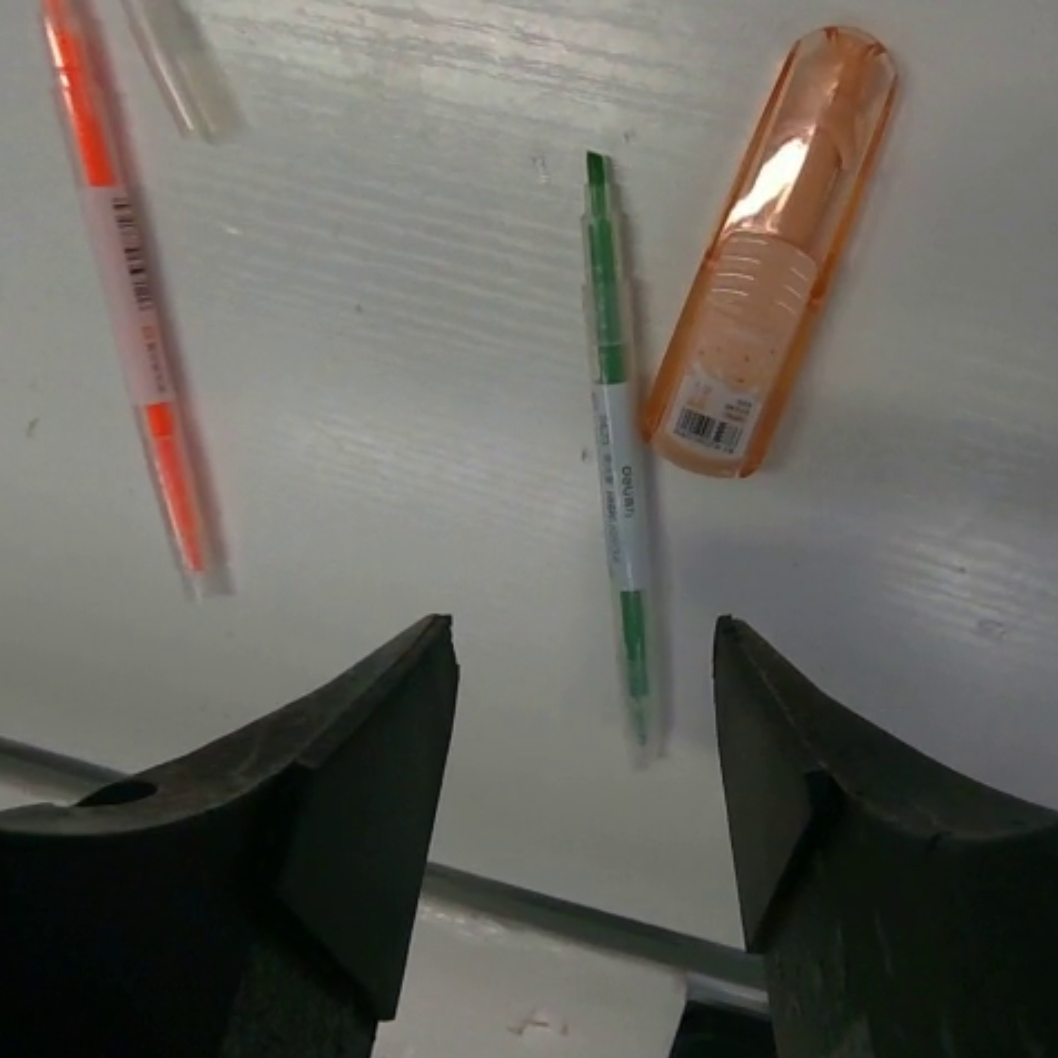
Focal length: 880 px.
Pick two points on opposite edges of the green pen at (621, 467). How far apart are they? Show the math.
Real span ≈ 14.6 cm
Opposite edges: (597, 153), (644, 763)
Span in the image = √((644 - 597)² + (763 - 153)²) = 612 px
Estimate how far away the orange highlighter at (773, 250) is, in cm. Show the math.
Real span ≈ 2.3 cm
Opposite edges: (718, 229), (832, 273)
Span in the image = √((832 - 718)² + (273 - 229)²) = 122 px
Depth = focal length · real span / span in the image = 880 · 2.3 / 122 = 16.6 cm
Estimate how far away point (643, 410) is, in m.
0.189
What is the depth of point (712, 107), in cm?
16.5
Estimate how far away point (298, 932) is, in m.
0.078
